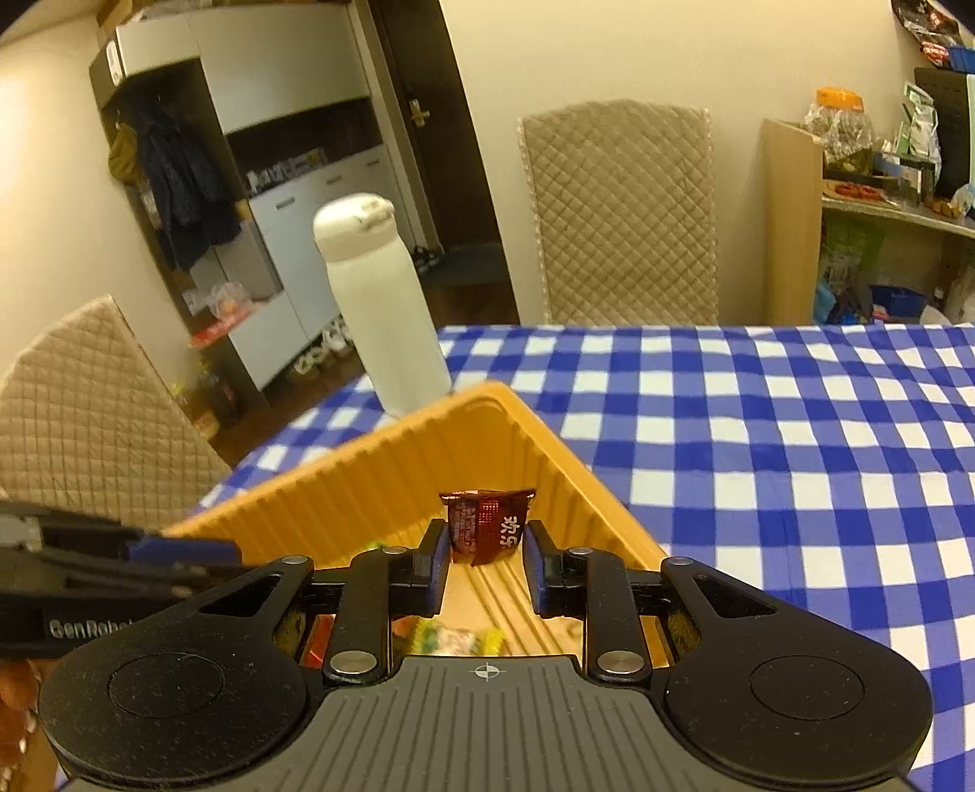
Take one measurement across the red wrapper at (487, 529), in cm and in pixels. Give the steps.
Real size ≈ 2.3 cm
Edges: (487, 489), (488, 562)
Apparent size = √((488 - 487)² + (562 - 489)²) = 73 px
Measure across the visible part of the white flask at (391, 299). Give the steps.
Real size ≈ 6.6 cm
Edges: (343, 316), (421, 289)
Apparent size = √((421 - 343)² + (316 - 289)²) = 83 px
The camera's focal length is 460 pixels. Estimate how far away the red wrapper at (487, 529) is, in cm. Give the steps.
Depth = focal length × real size / apparent size = 460 × 2.3 / 73 = 14.5 cm
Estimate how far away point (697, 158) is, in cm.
76.7
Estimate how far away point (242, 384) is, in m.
1.935
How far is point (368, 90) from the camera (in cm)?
225.9
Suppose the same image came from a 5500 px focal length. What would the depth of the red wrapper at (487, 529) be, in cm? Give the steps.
Depth = focal length × real size / apparent size = 5500 × 2.3 / 73 = 173.3 cm
